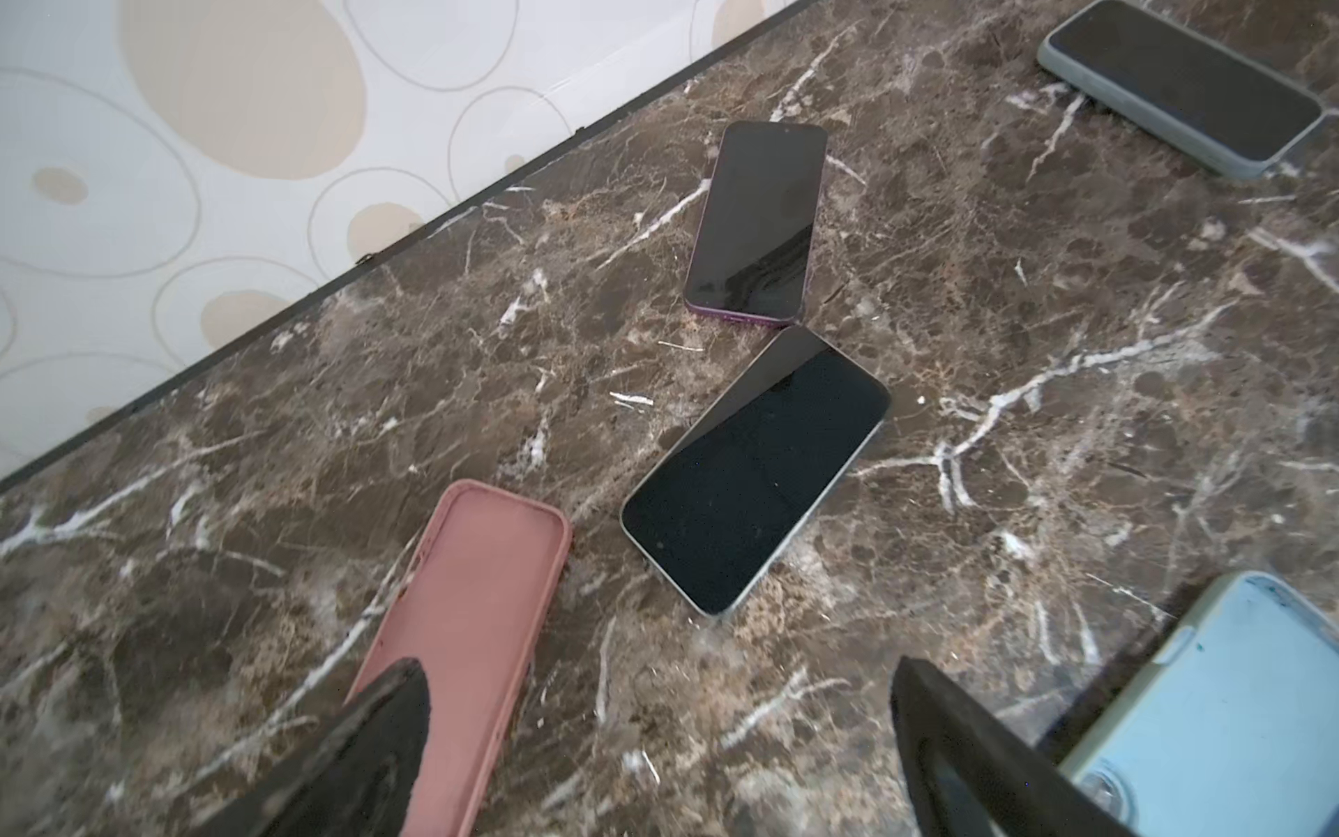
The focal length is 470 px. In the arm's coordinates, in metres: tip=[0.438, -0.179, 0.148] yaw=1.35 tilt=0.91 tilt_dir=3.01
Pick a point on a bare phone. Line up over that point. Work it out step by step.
Bare phone: pixel (754, 471)
Where the gripper would land: (693, 669)
Gap right in the image ≈ 0.034 m
Gap up in the image ≈ 0.085 m
Image right, in the arm's axes = (cos(yaw), sin(yaw)) = (cos(1.35), sin(1.35)) = (0.219, 0.976)
Image up, in the arm's axes = (-sin(yaw), cos(yaw)) = (-0.976, 0.219)
Move = gap right × image right + gap up × image up = 0.034 × (0.219, 0.976) + 0.085 × (-0.976, 0.219) = (-0.076, 0.052) m
New position = tip + move = (0.438, -0.179) + (-0.076, 0.052) = (0.362, -0.127) m
Distance to move = √((-0.076)² + 0.052²) = 0.092 m
Lined up already (within 0.02 m)? 0.092 ≥ 0.02, so no
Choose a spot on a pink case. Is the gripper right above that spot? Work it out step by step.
Pink case: pixel (478, 593)
Where the gripper would land: (693, 669)
Gap right in the image ≈ -0.107 m
Gap up in the image ≈ 0.033 m
Image right, in the arm's axes = (cos(yaw), sin(yaw)) = (cos(1.35), sin(1.35)) = (0.219, 0.976)
Image up, in the arm's axes = (-sin(yaw), cos(yaw)) = (-0.976, 0.219)
Move = gap right × image right + gap up × image up = -0.107 × (0.219, 0.976) + 0.033 × (-0.976, 0.219) = (-0.056, -0.097) m
New position = tip + move = (0.438, -0.179) + (-0.056, -0.097) = (0.382, -0.276) m
Distance to move = √((-0.056)² + (-0.097)²) = 0.112 m
Lined up (within 0.02 m)? 0.112 ≥ 0.02, so no
